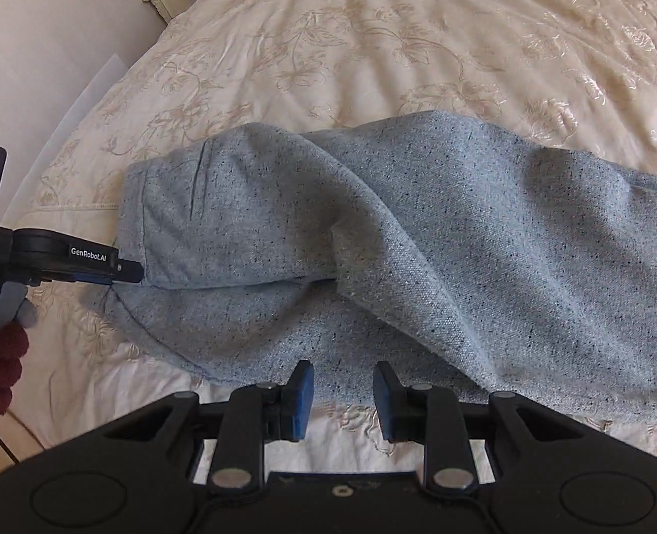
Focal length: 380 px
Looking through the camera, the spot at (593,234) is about 20.0 cm away.
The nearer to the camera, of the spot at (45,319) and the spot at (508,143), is the spot at (508,143).
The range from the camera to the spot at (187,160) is 29.2 cm.
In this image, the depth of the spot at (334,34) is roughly 38.1 cm.
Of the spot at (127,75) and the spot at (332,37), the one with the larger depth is the spot at (127,75).
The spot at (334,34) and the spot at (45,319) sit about 44.3 cm from each other.
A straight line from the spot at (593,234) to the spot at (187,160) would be 31.1 cm long.
